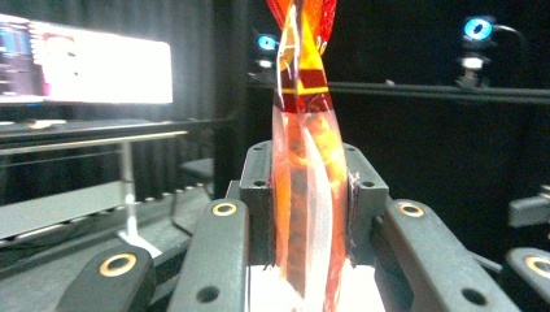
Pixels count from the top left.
What is the distance between the camera and the spot at (258, 131), in m? Format: JSON
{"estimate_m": 1.531}
Which of the bag at (305, 161) and the spot at (165, 183) is at the front, depth-wise? Format: JSON
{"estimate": "bag at (305, 161)"}
I need to know which of the spot at (442, 81) and the spot at (223, 212) is farther from the camera. Format: JSON
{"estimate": "spot at (442, 81)"}
